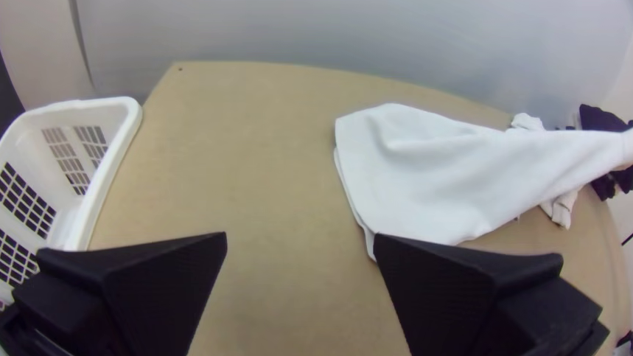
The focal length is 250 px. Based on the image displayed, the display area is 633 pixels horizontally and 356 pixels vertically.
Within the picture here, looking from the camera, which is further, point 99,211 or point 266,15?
point 266,15

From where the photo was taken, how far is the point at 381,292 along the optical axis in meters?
0.196

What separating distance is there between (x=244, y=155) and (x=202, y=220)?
8.5 cm

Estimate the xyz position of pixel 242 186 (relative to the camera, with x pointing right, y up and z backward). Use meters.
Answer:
(-0.072, -0.008, -0.238)

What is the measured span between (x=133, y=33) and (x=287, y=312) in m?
0.633

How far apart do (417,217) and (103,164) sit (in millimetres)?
338

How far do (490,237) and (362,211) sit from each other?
0.170m

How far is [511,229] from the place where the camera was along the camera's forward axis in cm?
25.9

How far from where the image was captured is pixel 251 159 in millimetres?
260

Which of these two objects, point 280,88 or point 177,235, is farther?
point 280,88

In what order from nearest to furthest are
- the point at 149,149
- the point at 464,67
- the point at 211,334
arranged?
1. the point at 211,334
2. the point at 149,149
3. the point at 464,67

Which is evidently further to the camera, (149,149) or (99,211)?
(149,149)

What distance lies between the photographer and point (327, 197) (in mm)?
247

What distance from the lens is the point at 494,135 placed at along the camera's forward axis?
0.261 meters

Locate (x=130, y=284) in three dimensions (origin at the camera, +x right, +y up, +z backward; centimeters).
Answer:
(-4.4, -2.6, -4.5)

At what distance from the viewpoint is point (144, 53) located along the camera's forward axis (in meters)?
0.446

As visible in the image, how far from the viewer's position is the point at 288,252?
0.206m

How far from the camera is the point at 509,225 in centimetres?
26.2

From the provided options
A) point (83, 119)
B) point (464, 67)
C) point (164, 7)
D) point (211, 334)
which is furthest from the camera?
point (464, 67)

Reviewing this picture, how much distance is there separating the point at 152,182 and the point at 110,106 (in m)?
0.171

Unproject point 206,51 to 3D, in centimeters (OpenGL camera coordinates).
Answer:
(-23.8, 28.0, -47.2)

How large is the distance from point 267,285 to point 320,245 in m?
0.057

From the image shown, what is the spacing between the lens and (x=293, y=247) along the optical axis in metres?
0.210
